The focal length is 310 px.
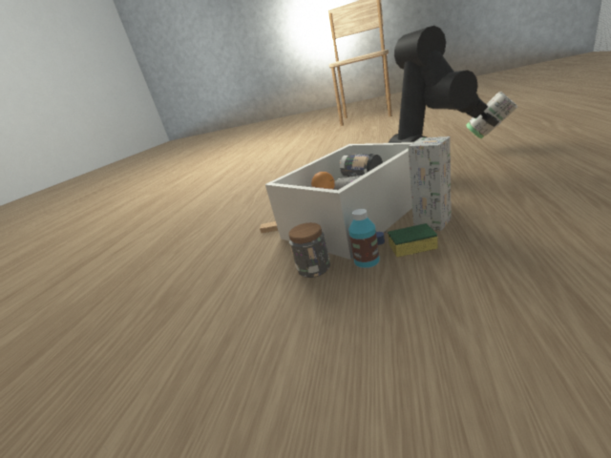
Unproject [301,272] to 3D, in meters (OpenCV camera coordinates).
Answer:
(-0.010, 0.098, 0.696)

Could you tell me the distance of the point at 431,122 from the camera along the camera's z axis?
1876mm

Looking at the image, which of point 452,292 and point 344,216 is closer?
point 452,292

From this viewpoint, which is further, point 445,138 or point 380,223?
point 380,223

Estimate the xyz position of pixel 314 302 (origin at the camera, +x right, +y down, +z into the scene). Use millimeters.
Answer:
(18, 149, 617)

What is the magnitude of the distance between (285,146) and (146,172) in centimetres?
122.4

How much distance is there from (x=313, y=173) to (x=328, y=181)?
89 millimetres

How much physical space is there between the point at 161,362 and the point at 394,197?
652 mm

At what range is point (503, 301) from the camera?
0.515 metres

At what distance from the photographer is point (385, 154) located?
958mm

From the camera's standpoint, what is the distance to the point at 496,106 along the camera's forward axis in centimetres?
109.4

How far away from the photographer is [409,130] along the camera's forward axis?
40.05 inches

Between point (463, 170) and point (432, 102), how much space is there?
271 mm

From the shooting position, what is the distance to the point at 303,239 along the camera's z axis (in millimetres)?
651

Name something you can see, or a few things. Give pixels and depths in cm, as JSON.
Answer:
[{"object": "box", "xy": [431, 181], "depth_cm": 71.3}, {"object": "jar", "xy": [359, 164], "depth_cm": 86.7}, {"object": "bottle", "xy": [364, 239], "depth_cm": 65.4}, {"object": "sponge", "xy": [412, 239], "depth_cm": 67.7}]

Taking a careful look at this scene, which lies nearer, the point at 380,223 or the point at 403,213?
the point at 380,223

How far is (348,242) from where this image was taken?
710 mm

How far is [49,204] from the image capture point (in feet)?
7.180
